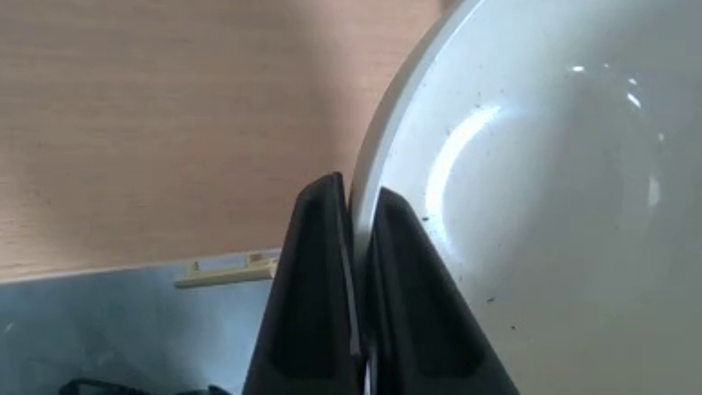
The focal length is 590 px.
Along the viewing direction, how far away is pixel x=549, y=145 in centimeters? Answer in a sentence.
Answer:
Along the camera's viewing axis, pixel x=549, y=145 is 15.9cm out.
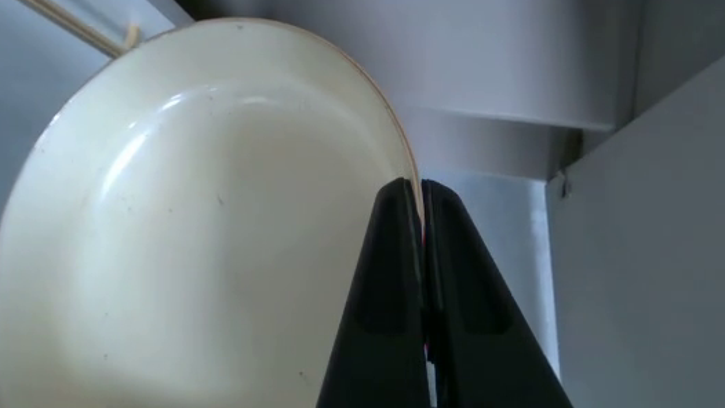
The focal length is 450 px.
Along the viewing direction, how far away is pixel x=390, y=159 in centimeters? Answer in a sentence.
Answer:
Along the camera's viewing axis, pixel x=390, y=159 is 15.3cm out.
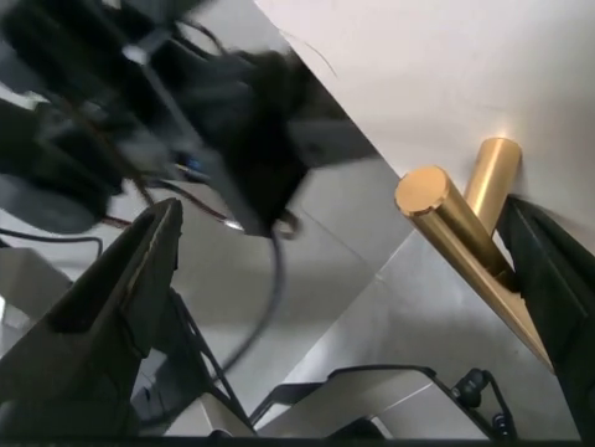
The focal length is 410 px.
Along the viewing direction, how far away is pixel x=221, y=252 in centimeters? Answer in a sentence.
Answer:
Along the camera's viewing axis, pixel x=221, y=252 is 70.3cm out.
